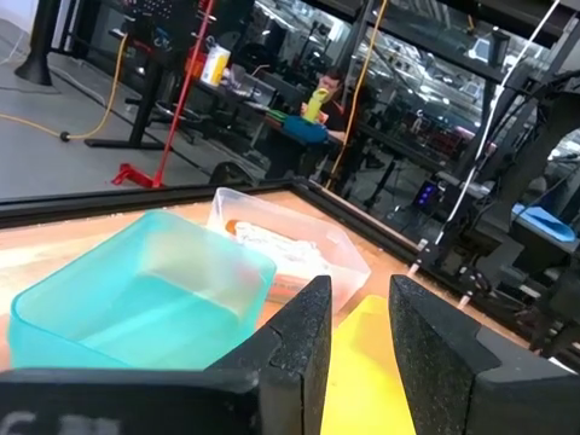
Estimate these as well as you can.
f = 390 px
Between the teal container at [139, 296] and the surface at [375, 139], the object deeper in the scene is the surface at [375, 139].
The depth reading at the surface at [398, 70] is 3.34 m.
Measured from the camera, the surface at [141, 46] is 2.36 m away.
